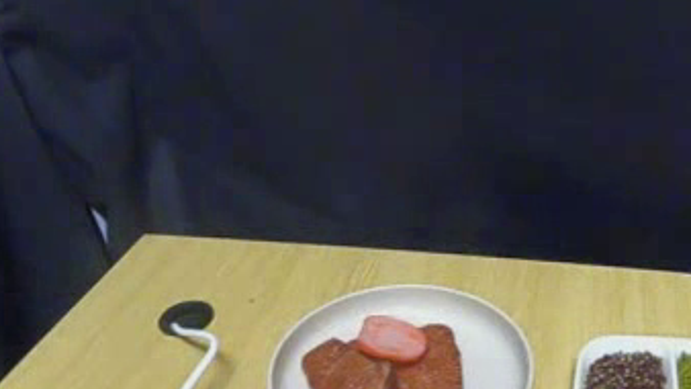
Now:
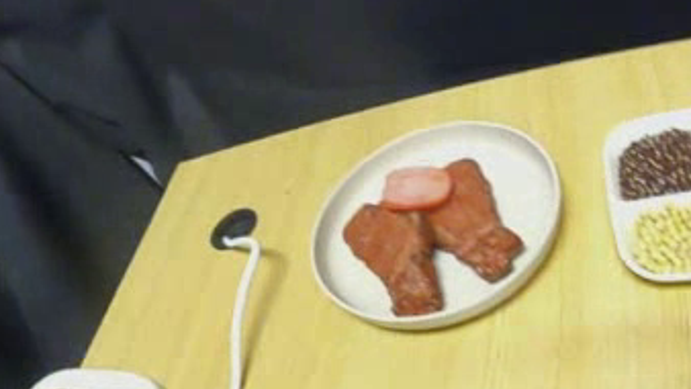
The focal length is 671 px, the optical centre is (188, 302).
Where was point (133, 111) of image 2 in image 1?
[114, 165]
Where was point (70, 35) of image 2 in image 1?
[87, 68]
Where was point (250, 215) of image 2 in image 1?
[206, 311]
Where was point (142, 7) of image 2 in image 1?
[178, 67]
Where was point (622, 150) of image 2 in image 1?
[595, 359]
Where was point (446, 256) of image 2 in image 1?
out of view
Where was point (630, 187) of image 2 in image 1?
out of view
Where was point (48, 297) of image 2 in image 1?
out of view
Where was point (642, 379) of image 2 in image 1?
out of view
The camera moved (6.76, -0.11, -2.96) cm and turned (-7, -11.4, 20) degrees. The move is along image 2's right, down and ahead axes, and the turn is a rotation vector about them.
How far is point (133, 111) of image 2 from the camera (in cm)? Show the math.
Match in image 1: (114, 165)
Lens distortion: too large to triangulate
Depth ≈ 101.1 cm
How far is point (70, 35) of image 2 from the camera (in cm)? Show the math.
Match in image 1: (87, 68)
Lens distortion: too large to triangulate
Depth ≈ 91.0 cm
